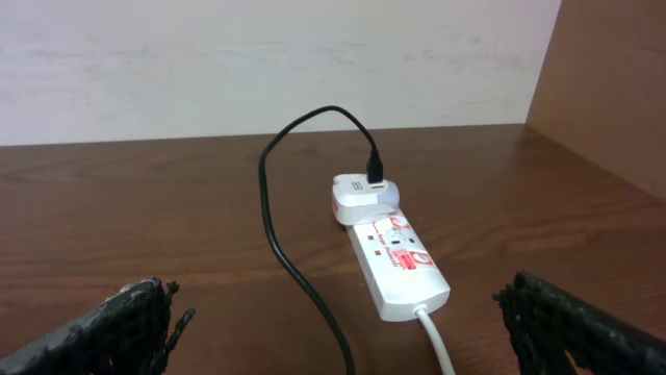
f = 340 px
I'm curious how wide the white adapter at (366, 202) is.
Approx. 0.070 m.
